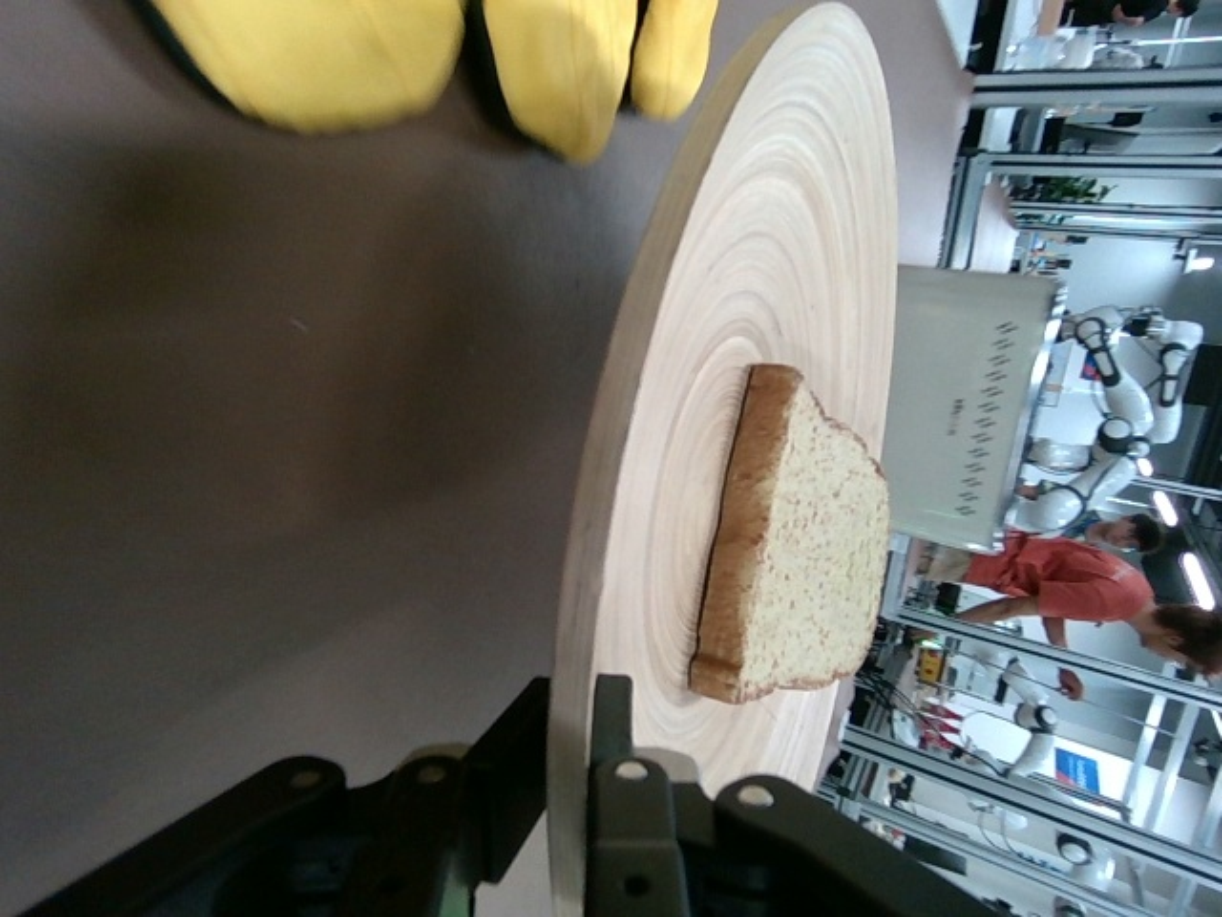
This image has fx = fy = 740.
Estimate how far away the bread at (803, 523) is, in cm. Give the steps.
Actual span ≈ 9.7 cm
Edges: (774, 690), (824, 410)
Span in pixels = √((824 - 774)² + (690 - 410)²) = 284 px
Distance from the camera = focal length × actual span / span in pixels = 740 × 9.7 / 284 = 25.3 cm
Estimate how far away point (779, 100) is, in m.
0.194
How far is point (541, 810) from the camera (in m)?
0.139
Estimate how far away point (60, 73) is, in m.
0.125
